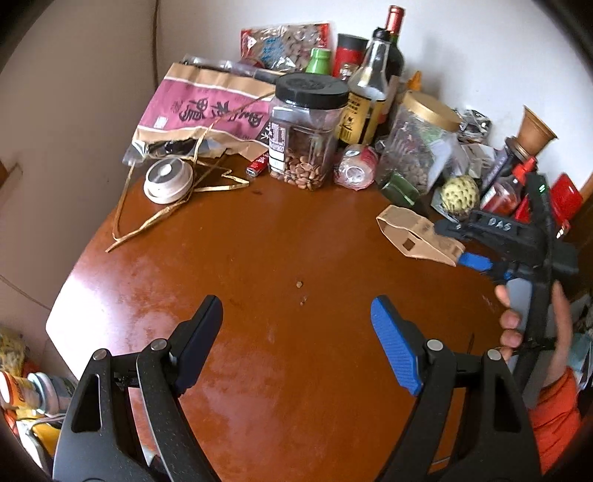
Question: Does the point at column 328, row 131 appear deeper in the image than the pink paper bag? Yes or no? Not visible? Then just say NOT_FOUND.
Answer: No.

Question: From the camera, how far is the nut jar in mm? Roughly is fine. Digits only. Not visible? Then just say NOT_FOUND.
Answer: 243

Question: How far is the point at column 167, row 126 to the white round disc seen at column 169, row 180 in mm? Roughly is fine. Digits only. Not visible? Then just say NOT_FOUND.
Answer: 133

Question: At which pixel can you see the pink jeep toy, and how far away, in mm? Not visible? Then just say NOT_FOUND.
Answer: NOT_FOUND

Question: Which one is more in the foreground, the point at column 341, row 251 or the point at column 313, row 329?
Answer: point at column 313, row 329

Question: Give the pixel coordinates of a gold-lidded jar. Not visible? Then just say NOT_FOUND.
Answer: column 418, row 148

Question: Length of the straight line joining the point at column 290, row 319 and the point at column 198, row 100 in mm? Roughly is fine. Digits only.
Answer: 377

